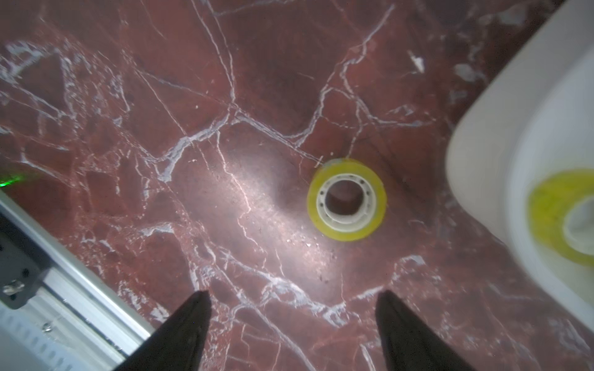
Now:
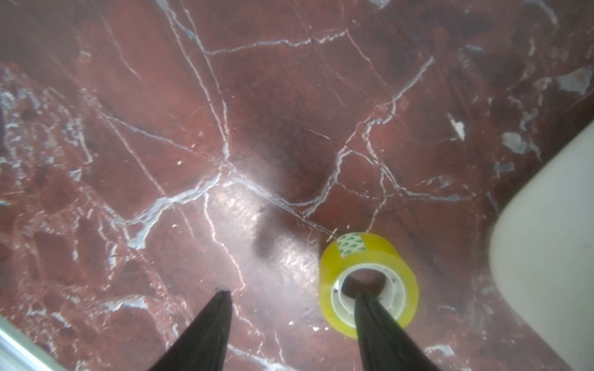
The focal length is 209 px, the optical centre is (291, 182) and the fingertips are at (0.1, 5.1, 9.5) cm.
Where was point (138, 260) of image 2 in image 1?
[166, 191]
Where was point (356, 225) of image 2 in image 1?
[338, 152]
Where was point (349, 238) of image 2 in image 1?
[331, 161]
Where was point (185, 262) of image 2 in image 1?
[202, 191]
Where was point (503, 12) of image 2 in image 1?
out of view
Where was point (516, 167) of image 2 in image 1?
[468, 93]
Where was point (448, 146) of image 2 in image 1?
[410, 78]
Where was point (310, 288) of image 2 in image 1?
[303, 208]
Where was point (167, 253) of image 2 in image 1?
[189, 184]
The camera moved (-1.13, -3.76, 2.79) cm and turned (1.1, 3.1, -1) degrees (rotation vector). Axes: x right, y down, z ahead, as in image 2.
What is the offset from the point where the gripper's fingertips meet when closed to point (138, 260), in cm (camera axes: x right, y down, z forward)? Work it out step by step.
Same point in image 1: (166, 191)
Lens distortion: small
Corrected for the turn = (166, 191) rotated by (-1.1, -3.1, 1) degrees = (150, 193)
Shift in y = 193 - 260 = -67 px
Pixels from centre = 193 - 182 = 11 px
Depth = (focal length * move down - pixels from centre * move ahead) / shift = (209 * (-3.76) - 11 * 2.79) / (-67) = (-785.84 - 30.69) / (-67) = -816.53 / (-67) = 12.2 cm
Right of the camera ≈ -9.0 cm
Down from the camera ≈ 4.3 cm
Offset = (right, down, depth) - fingertips = (-9.0, 4.3, 12.2) - (0.1, 5.1, 9.5) = (-9.1, -0.8, 2.7) cm
Is that point where the fingertips would close? no
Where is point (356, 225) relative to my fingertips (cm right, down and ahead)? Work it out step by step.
Same point in image 1: (338, 152)
Lens distortion: small, but non-square pixels can throw off triangulation
Depth by eye ≈ 11.4 cm
Right of the camera ≈ 3.5 cm
Down from the camera ≈ 2.2 cm
Offset = (right, down, depth) - fingertips = (3.5, 2.2, 11.4) - (0.1, 5.1, 9.5) = (3.4, -2.9, 1.9) cm
Is that point where the fingertips would close? no
